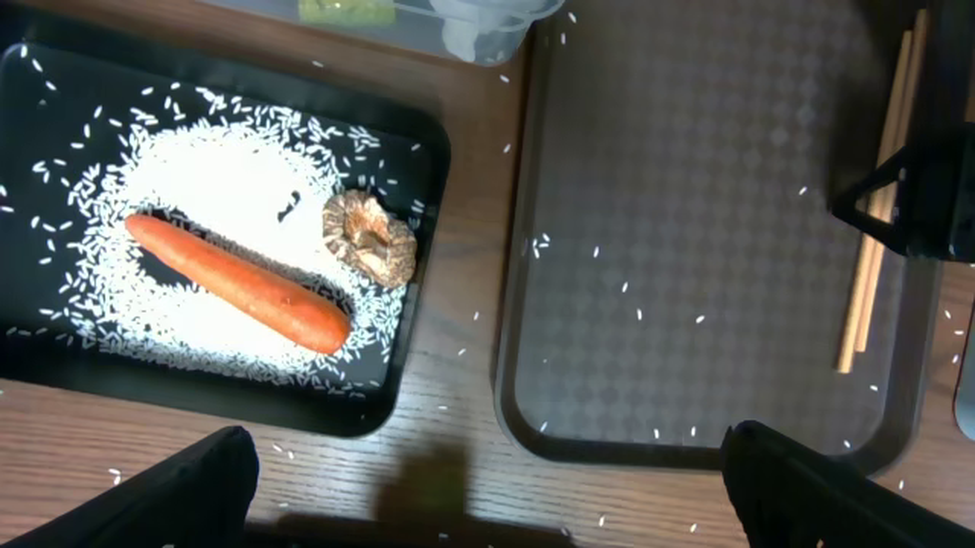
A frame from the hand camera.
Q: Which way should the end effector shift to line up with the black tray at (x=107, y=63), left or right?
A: left
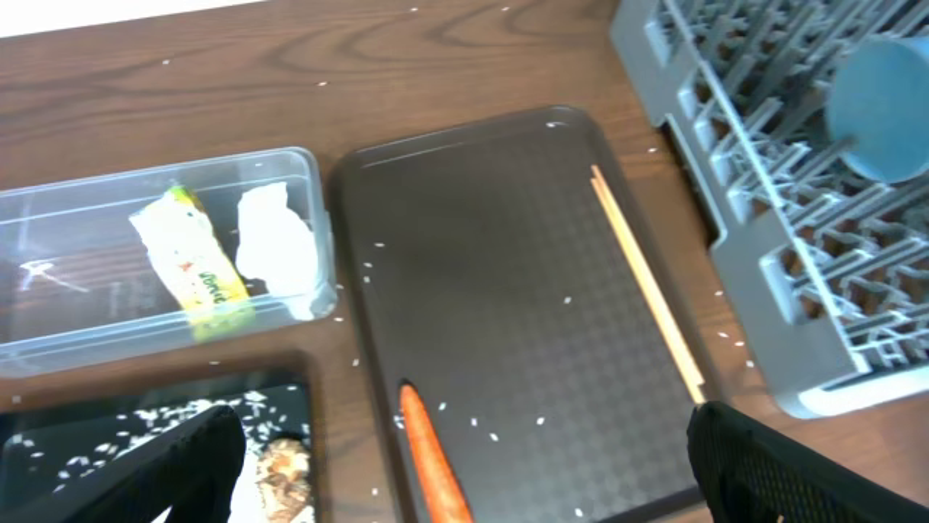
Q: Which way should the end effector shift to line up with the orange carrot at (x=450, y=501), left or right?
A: left
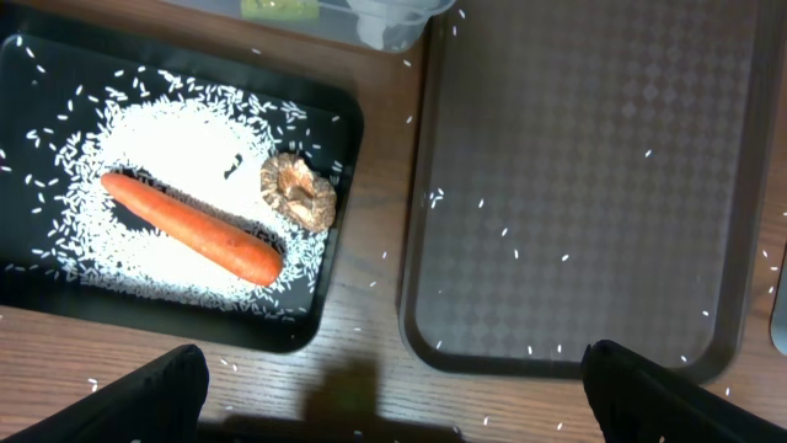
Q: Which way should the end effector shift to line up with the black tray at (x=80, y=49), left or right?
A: left
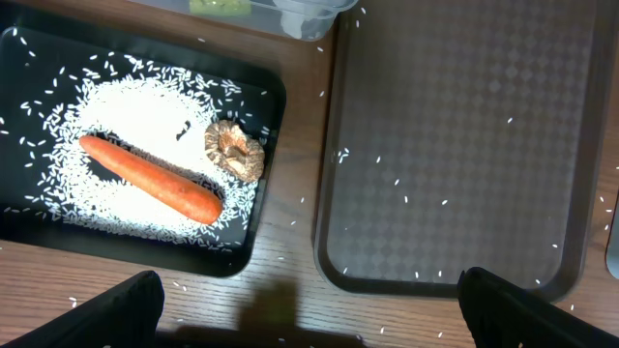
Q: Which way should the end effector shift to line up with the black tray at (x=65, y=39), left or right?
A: left
